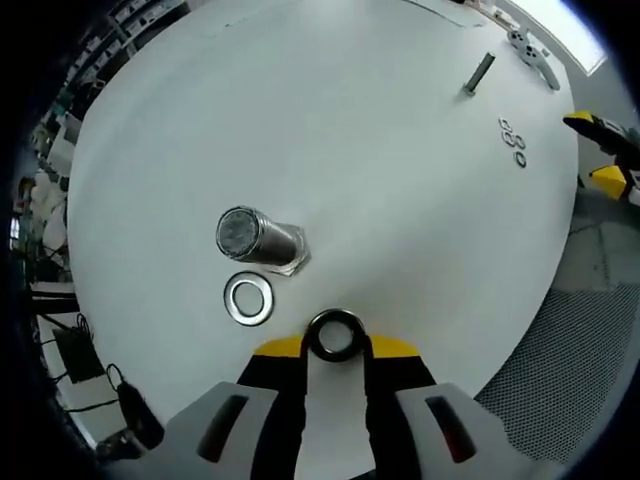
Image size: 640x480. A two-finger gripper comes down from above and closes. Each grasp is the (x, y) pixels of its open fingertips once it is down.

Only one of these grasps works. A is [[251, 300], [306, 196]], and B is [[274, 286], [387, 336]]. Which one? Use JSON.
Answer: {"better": "A", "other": "finger_hits_object"}

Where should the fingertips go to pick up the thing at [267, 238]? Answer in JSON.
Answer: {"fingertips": [[249, 274], [282, 209]]}

